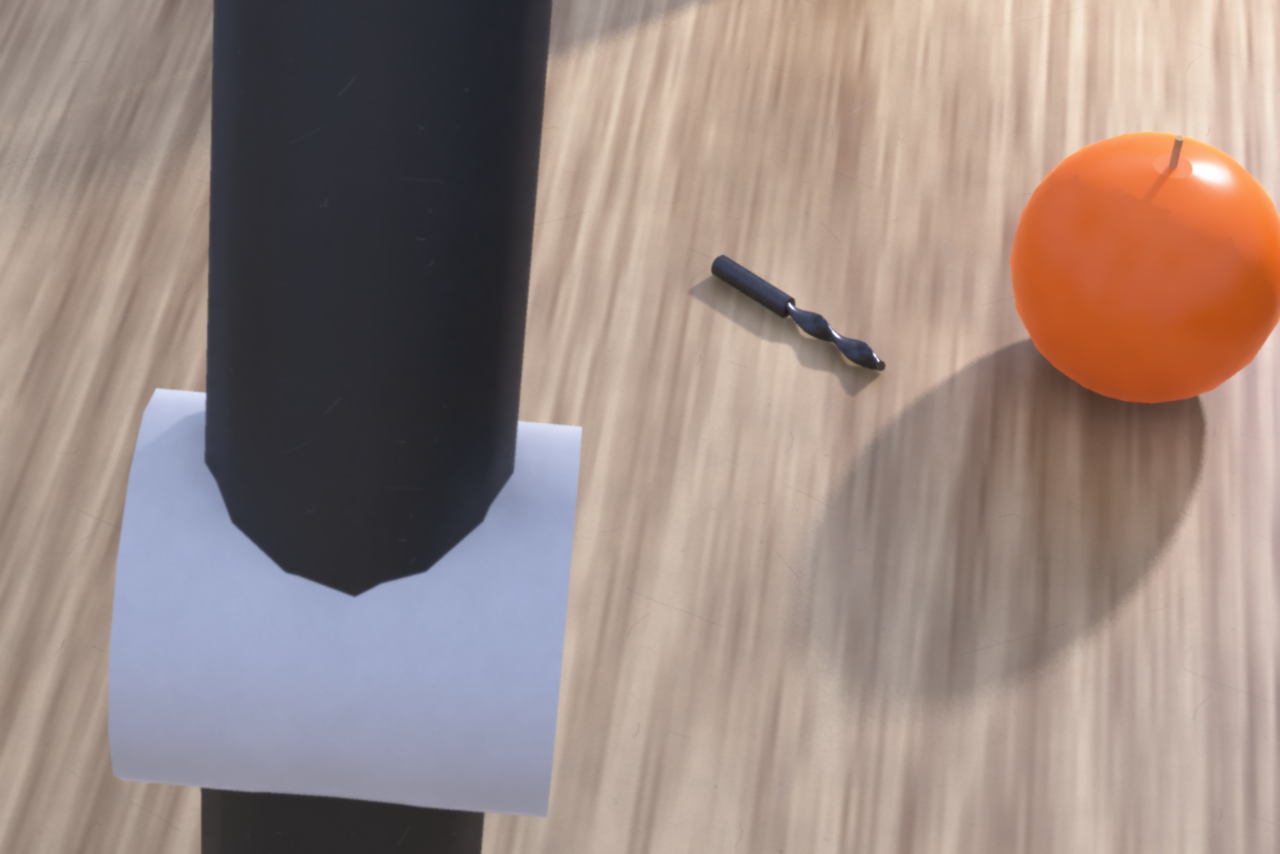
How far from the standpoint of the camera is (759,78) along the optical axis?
111.4 cm

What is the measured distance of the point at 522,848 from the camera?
2.790 feet

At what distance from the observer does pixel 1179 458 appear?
98.6 centimetres

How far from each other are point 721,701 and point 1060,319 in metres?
0.163

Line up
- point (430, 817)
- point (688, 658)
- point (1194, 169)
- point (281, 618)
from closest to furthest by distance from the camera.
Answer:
point (281, 618) < point (430, 817) < point (688, 658) < point (1194, 169)

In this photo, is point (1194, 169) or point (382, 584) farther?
point (1194, 169)

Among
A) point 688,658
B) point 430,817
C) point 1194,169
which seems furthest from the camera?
point 1194,169

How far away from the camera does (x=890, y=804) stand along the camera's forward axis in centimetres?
87.2

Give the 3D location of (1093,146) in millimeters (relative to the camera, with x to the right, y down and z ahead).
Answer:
(134, -83, 985)

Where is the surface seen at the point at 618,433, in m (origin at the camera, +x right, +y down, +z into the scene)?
(-0.006, 0.002, 0.974)

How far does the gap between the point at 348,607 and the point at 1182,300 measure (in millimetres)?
393

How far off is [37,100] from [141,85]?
3.4cm

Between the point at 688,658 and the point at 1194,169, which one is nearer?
the point at 688,658

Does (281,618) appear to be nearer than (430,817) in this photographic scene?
Yes

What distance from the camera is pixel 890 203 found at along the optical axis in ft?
3.506

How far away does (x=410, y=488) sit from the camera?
2.030 feet

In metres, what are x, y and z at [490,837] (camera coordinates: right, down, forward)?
(-0.038, 0.105, 0.852)

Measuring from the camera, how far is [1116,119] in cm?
111.4

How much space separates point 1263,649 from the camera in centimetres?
92.8

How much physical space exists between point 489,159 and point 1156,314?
40.6cm

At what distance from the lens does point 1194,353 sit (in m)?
0.963

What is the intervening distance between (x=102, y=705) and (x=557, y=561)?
277mm

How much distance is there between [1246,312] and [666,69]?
0.241 m
